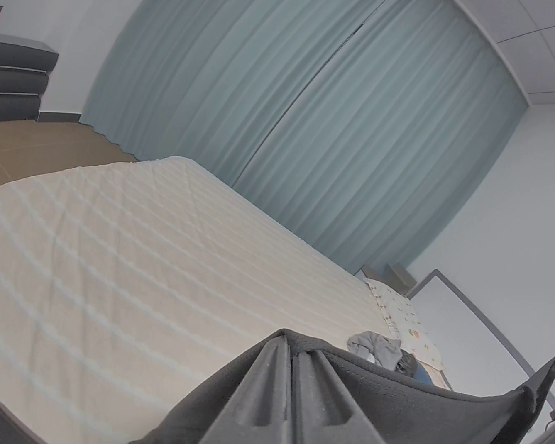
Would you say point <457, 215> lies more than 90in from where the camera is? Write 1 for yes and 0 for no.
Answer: 0
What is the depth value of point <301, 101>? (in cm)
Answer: 140.8cm.
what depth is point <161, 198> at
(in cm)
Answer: 73.6cm.
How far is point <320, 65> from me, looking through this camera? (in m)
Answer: 1.317m.
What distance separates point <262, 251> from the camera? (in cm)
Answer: 91.3cm.
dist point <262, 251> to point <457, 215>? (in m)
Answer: 1.834m.
